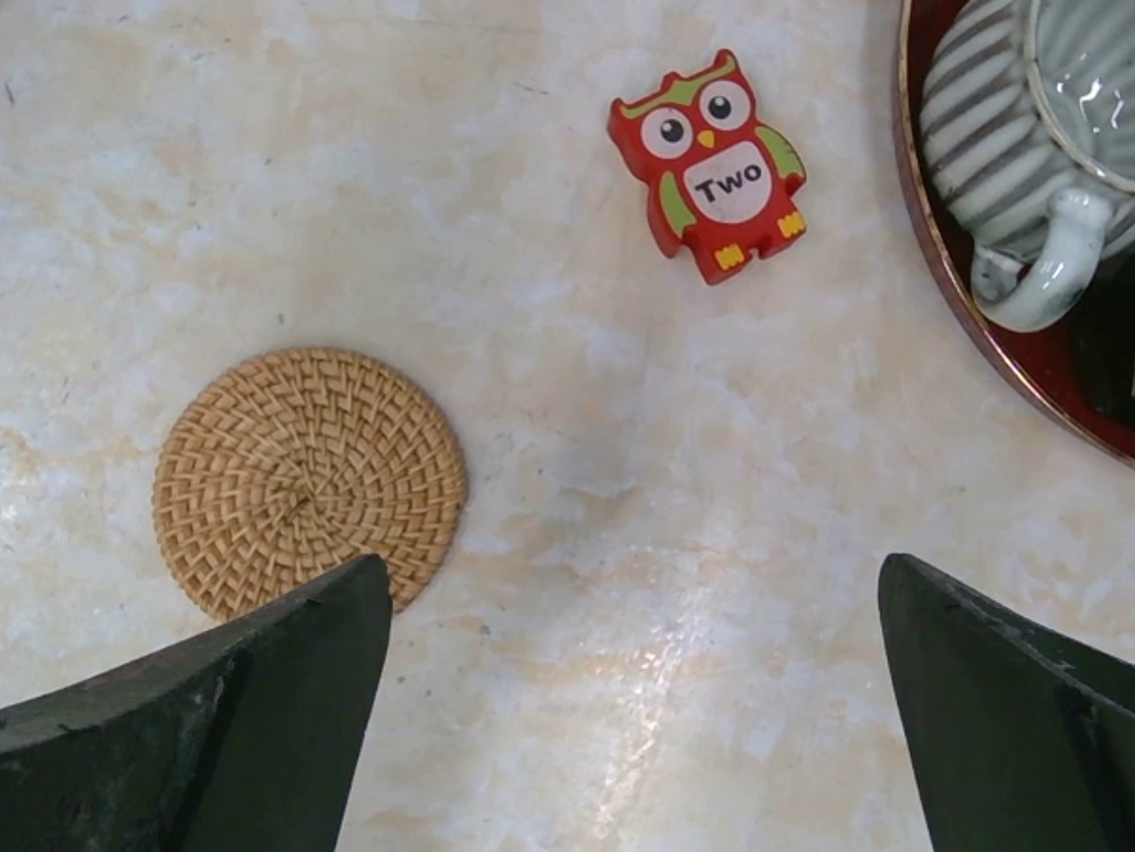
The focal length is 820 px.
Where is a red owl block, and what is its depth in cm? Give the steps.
Location: (718, 169)
Endpoints: (666, 78), (753, 252)
Apparent span = √((753 - 666)² + (252 - 78)²) = 195 px
Real span ≈ 6.7 cm
Depth = focal length · real span / apparent span = 820 · 6.7 / 195 = 28.2 cm
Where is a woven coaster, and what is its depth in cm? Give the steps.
Location: (312, 471)
Endpoints: (154, 488), (463, 474)
Apparent span = √((463 - 154)² + (488 - 474)²) = 309 px
Real span ≈ 10.0 cm
Depth = focal length · real span / apparent span = 820 · 10.0 / 309 = 26.5 cm
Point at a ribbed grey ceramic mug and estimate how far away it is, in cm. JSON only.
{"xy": [1103, 102], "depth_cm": 30.4}
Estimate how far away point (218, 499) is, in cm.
26.7
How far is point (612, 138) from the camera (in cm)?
29.1
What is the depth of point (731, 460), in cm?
29.7
